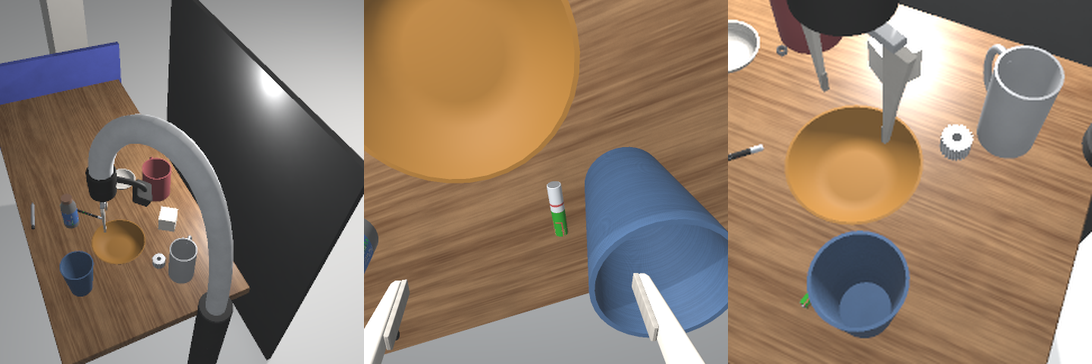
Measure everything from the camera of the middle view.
distance between the battery at (557, 208) and the cup at (662, 253): 7.9 cm
the bowl at (446, 80) depth value: 26.8 cm
range point (405, 56) to the bowl at (446, 80): 2.8 cm
range to the cup at (662, 253): 28.5 cm
depth of the battery at (557, 208): 31.3 cm
point (613, 331) distance from lens: 152.7 cm
